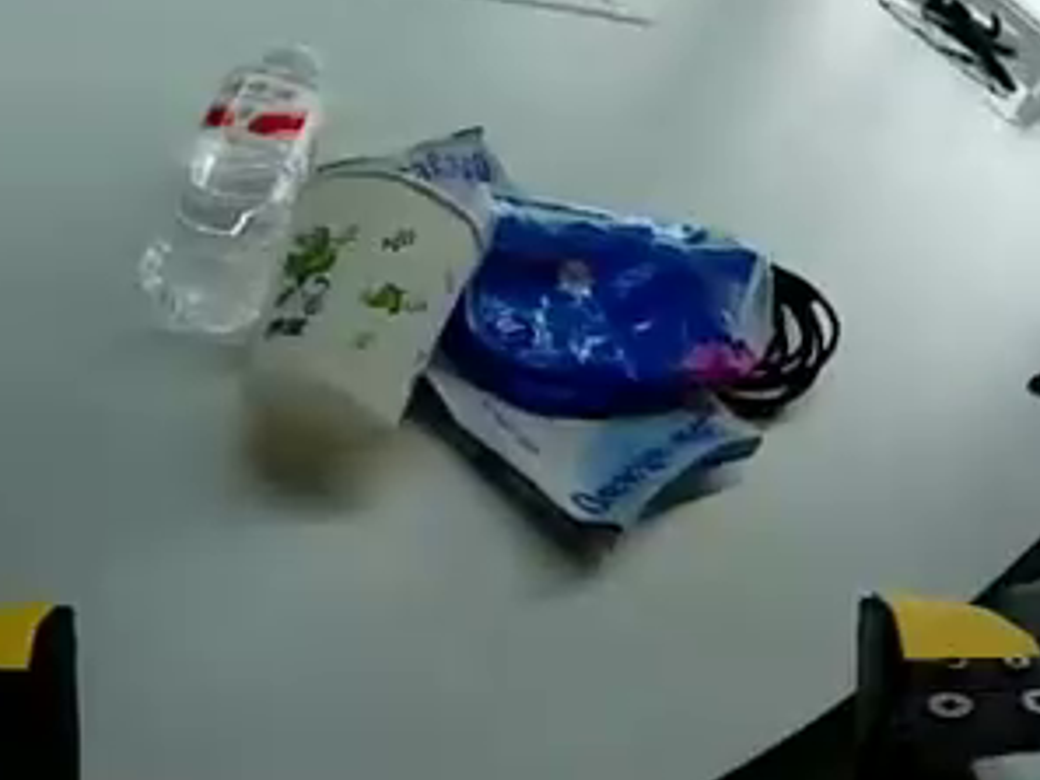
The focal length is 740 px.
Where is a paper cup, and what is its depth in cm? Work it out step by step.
Location: (386, 250)
Opposite edges: (281, 277), (432, 351)
Size in pixels = sqrt((432 - 281)^2 + (351 - 277)^2) = 168 px
True size: about 5.5 cm
Distance = focal length * true size / size in pixels = 740 * 5.5 / 168 = 24.2 cm
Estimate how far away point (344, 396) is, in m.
0.219
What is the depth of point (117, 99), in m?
0.365
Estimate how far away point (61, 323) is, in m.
0.259
